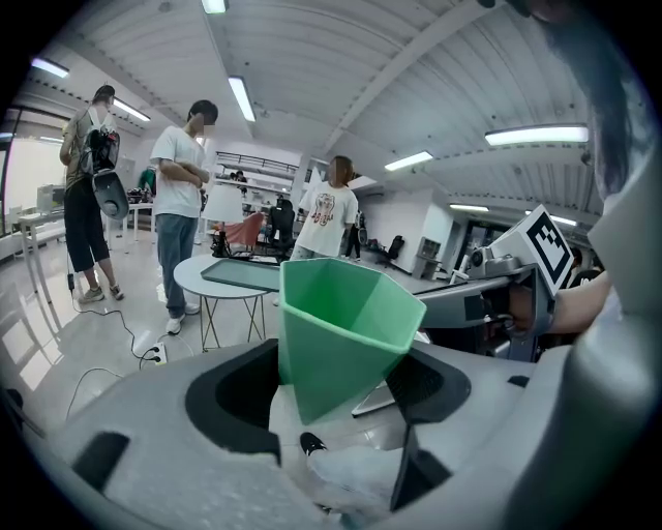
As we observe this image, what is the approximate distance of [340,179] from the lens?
1255mm

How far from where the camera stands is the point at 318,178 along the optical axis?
4.479 m

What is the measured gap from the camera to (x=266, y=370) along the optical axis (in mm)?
60

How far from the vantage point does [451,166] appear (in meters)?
2.582

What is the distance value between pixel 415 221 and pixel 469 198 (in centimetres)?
184.1

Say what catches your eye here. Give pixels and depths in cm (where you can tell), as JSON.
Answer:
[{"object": "cup", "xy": [337, 326]}, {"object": "table", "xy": [191, 275], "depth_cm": 47.7}]

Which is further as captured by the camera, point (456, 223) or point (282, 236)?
point (456, 223)

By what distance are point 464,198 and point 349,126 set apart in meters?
4.004

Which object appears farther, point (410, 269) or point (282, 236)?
point (410, 269)

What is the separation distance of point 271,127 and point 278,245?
2.845 m

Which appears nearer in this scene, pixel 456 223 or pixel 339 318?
pixel 339 318

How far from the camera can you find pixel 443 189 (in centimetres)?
384.6

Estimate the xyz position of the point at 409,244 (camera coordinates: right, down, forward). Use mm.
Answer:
(2552, -669, 4846)

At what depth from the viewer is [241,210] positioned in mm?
728

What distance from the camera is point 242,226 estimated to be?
2310 millimetres

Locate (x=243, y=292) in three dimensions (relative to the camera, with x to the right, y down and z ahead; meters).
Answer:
(-0.303, 0.094, 0.494)

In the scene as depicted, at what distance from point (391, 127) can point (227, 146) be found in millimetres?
4463

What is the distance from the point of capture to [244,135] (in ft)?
9.636
